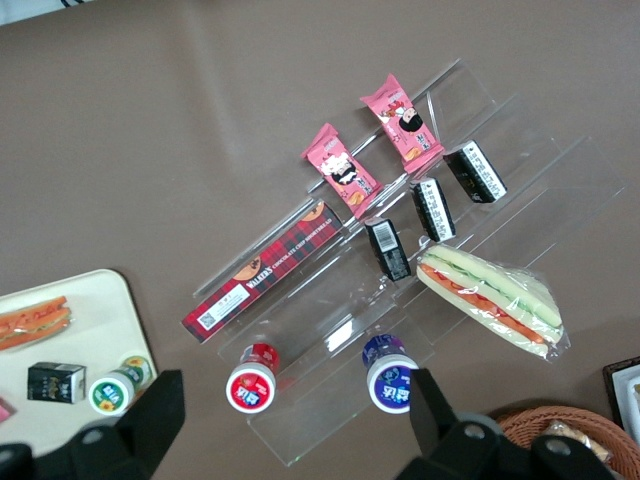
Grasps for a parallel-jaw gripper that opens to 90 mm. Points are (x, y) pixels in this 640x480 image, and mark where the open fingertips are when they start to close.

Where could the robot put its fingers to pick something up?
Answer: [[475, 333], [506, 264]]

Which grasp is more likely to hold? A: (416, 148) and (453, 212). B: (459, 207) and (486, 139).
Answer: B

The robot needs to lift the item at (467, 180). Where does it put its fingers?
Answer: [[456, 139], [489, 205]]

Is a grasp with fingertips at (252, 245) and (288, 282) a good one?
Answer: Yes

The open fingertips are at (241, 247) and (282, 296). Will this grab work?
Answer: Yes

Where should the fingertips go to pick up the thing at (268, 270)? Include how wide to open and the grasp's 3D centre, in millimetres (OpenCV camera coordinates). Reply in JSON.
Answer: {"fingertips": [[248, 251], [279, 288]], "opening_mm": 63, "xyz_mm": [-79, 39, 507]}

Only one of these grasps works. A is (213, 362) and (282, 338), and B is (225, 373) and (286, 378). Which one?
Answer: B

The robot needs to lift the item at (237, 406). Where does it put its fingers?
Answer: [[224, 368], [285, 389]]

